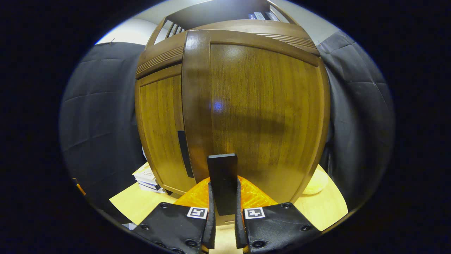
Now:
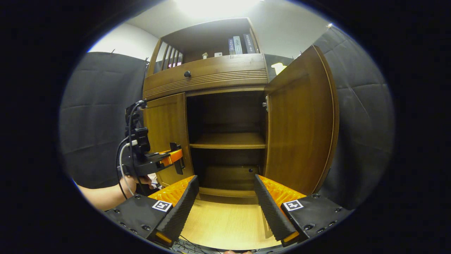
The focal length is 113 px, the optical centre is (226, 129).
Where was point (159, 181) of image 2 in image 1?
[158, 183]
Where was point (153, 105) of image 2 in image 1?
[148, 81]
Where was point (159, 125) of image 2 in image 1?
[155, 109]
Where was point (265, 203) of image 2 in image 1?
on the gripper
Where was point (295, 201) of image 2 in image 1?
on the gripper
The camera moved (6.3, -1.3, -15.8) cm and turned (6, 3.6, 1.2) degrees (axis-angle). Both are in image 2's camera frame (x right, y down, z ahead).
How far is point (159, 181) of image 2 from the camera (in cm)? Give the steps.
Same point in image 1: (158, 183)
Lens distortion: too large to triangulate
Depth ≈ 51.0 cm
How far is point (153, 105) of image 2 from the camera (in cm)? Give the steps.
Same point in image 1: (148, 81)
Lens distortion: too large to triangulate
Depth ≈ 41.1 cm
